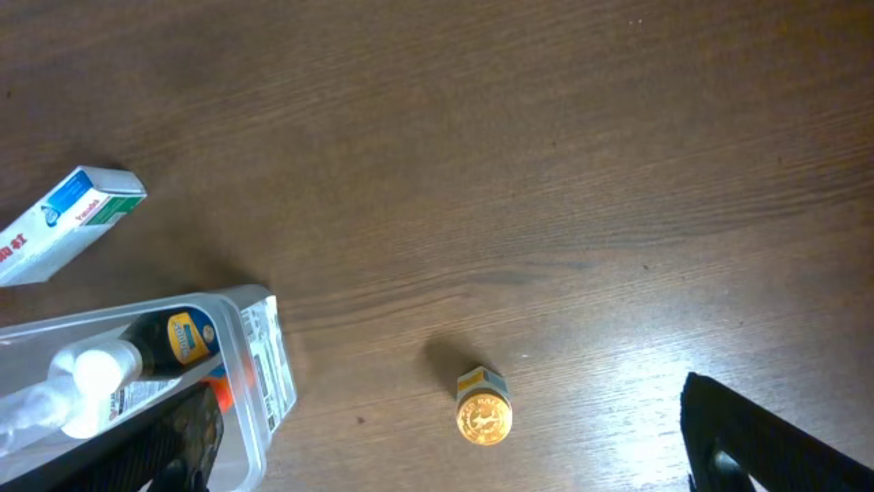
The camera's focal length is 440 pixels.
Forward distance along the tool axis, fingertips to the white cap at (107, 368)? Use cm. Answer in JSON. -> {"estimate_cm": 13.0}
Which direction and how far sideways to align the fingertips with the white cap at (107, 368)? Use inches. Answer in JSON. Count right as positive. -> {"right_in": -7.5}
